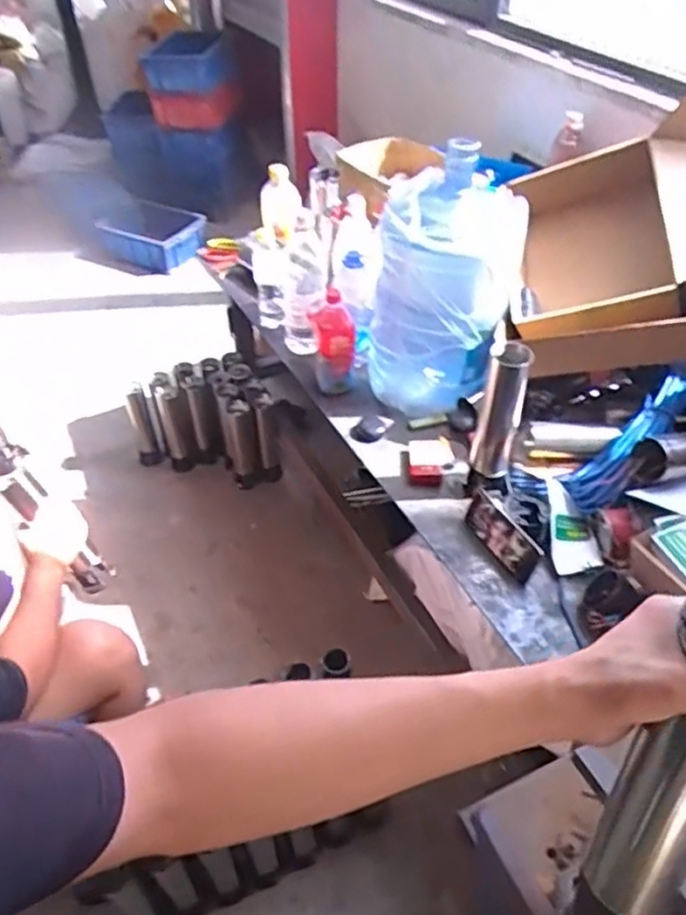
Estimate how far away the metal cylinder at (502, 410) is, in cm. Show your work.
Opposite edges: (517, 341), (485, 478)
Physical size ≈ 23.1 cm
Apparent size = √((517 − 485)² + (478 − 341)²) = 141 px
Focal length ≈ 700 px
Depth = focal length × physical size / apparent size = 700 × 23.1 / 141 = 114.7 cm
